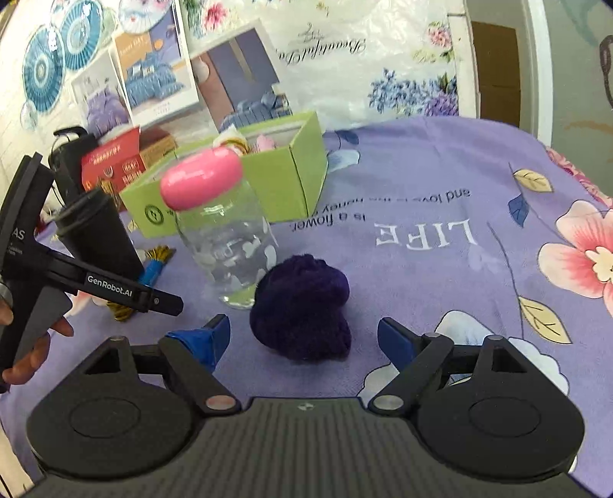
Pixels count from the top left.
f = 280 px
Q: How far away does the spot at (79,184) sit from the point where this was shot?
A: roughly 52 centimetres
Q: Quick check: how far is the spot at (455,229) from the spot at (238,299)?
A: roughly 21 centimetres
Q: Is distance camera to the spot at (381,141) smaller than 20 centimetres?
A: no
